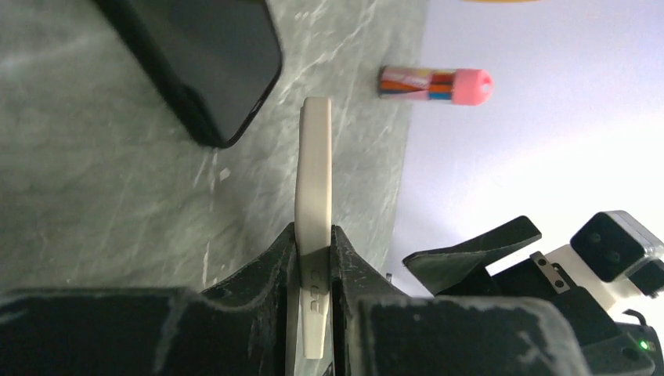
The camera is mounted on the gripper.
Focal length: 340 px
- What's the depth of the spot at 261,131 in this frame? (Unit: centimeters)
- The depth is 20.8 cm.
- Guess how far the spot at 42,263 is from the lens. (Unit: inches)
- It's roughly 4.1 in from the lens.
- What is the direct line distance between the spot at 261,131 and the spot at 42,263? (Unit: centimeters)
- Approximately 12.8 cm.
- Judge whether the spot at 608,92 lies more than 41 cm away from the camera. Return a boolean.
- True
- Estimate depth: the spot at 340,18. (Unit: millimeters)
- Somewhere near 290 mm.
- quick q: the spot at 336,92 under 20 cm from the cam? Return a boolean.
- False
